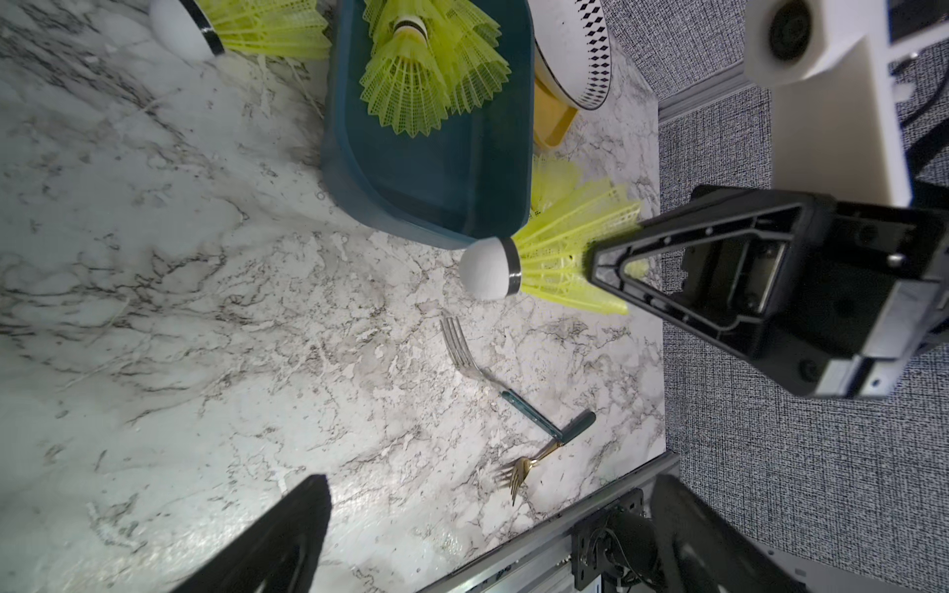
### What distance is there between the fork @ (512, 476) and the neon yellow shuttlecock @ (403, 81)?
13.7 inches

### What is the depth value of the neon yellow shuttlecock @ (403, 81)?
9.2 inches

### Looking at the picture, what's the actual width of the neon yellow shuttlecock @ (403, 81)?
2.3 inches

